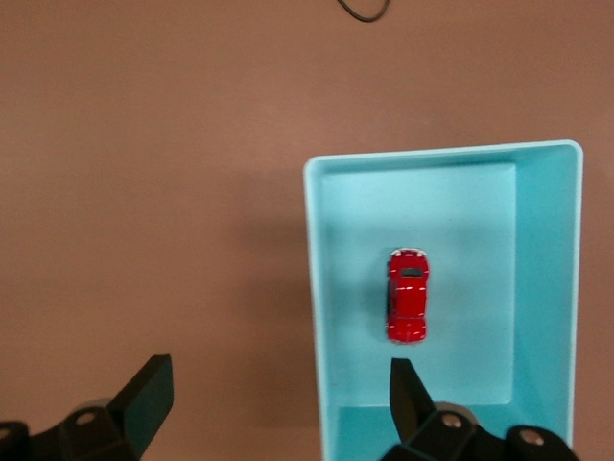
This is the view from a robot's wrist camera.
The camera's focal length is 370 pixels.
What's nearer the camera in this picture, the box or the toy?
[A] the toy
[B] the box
[B]
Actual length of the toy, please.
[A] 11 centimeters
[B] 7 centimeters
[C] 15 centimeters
[A]
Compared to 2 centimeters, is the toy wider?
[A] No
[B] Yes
[B]
